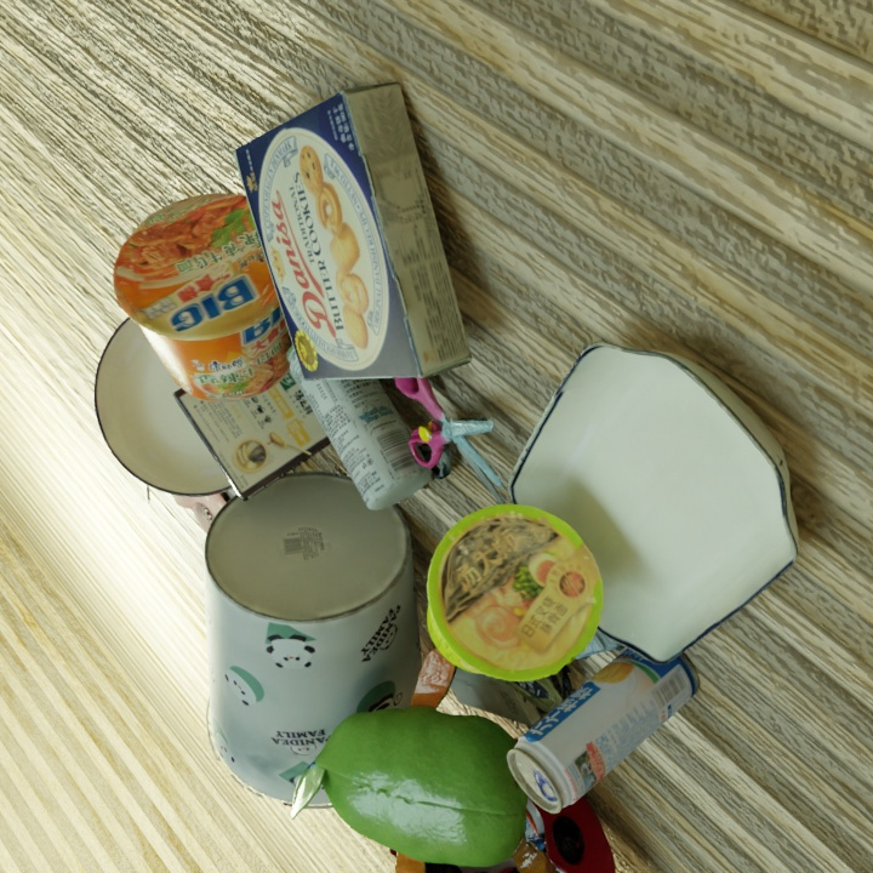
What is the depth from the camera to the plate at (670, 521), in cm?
66.8
